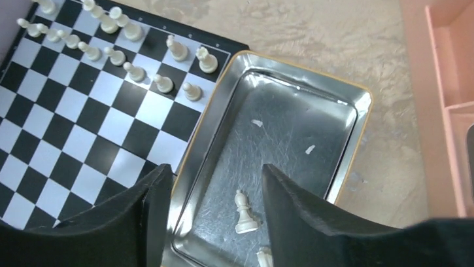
1. Measured only along the gripper's pointing direction, how far away from the fingertips is the metal tray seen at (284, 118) in mm? Digits only.
101
2. Measured only along the gripper's pointing direction, how far away from the fingertips is the board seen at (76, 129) in mm? Digits only.
116
3. Is the metal tray left or right of the gripper, and by how much in mm? Digits only. Use signs: + is left.
-62
4. In order to align with the board, should the arm translate left or right?
left
